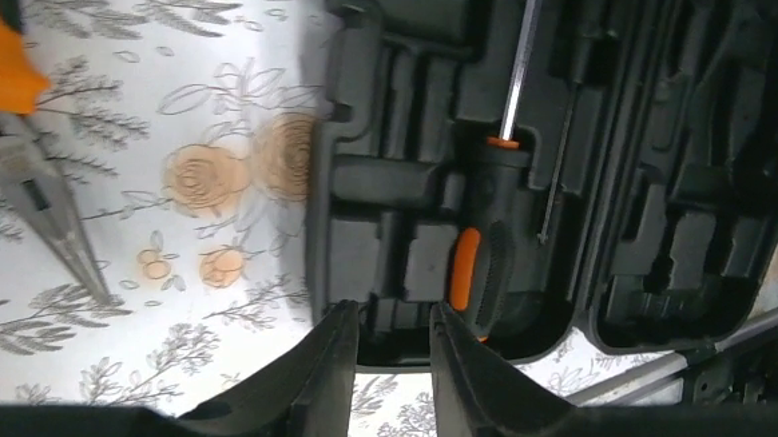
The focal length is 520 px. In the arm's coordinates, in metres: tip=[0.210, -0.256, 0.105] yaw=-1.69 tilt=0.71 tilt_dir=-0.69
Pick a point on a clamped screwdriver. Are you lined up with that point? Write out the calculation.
Clamped screwdriver: pixel (485, 249)
Spot straight below the gripper: (322, 247)
Offset right in the picture ≈ 0.075 m
Offset up in the picture ≈ -0.008 m
Picture right, in the arm's axes = (cos(yaw), sin(yaw)) = (cos(-1.69), sin(-1.69)) = (-0.119, -0.993)
Picture up, in the arm's axes = (-sin(yaw), cos(yaw)) = (0.993, -0.119)
Move = offset right · picture right + offset up · picture up = 0.075 · (-0.119, -0.993) + (-0.008) · (0.993, -0.119) = (-0.017, -0.074) m
Goal = tip + move = (0.210, -0.256) + (-0.017, -0.074) = (0.193, -0.330) m
Length of the move = √((-0.017)² + (-0.074)²) = 0.076 m
Lined up (within 0.02 m)? 0.076 ≥ 0.02, so no
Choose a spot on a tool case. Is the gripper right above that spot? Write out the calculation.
Tool case: pixel (702, 88)
Spot straight below the gripper: (322, 247)
Offset right in the picture ≈ 0.229 m
Offset up in the picture ≈ 0.063 m
Picture right, in the arm's axes = (cos(yaw), sin(yaw)) = (cos(-1.69), sin(-1.69)) = (-0.119, -0.993)
Picture up, in the arm's axes = (-sin(yaw), cos(yaw)) = (0.993, -0.119)
Move = offset right · picture right + offset up · picture up = 0.229 · (-0.119, -0.993) + 0.063 · (0.993, -0.119) = (0.035, -0.235) m
Goal = tip + move = (0.210, -0.256) + (0.035, -0.235) = (0.245, -0.491) m
Length of the move = √(0.035² + (-0.235)²) = 0.238 m
Lined up (within 0.02 m)? 0.238 ≥ 0.02, so no
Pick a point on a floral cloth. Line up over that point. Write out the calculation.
Floral cloth: pixel (177, 42)
Spot straight below the gripper: (322, 247)
Offset right in the picture ≈ -0.045 m
Offset up in the picture ≈ 0.078 m
Picture right, in the arm's axes = (cos(yaw), sin(yaw)) = (cos(-1.69), sin(-1.69)) = (-0.119, -0.993)
Picture up, in the arm's axes = (-sin(yaw), cos(yaw)) = (0.993, -0.119)
Move = offset right · picture right + offset up · picture up = -0.045 · (-0.119, -0.993) + 0.078 · (0.993, -0.119) = (0.083, 0.035) m
Goal = tip + move = (0.210, -0.256) + (0.083, 0.035) = (0.293, -0.221) m
Length of the move = √(0.083² + 0.035²) = 0.090 m
Lined up before the move (within 0.02 m)? 0.090 ≥ 0.02, so no
